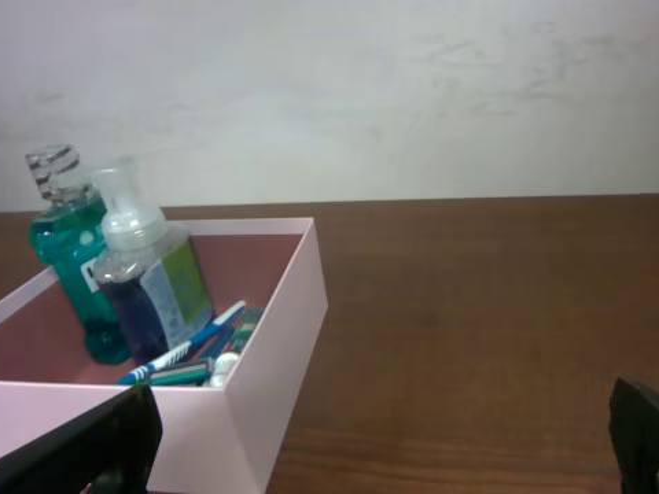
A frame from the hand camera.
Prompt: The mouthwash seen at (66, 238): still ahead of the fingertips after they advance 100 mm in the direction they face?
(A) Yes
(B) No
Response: (A)

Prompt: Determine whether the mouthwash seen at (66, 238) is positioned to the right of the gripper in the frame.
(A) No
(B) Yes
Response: (A)

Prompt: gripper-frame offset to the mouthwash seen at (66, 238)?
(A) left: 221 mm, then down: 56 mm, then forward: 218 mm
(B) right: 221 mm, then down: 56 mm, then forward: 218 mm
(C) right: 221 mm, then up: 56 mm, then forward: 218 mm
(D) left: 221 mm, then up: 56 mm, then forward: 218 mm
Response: (A)

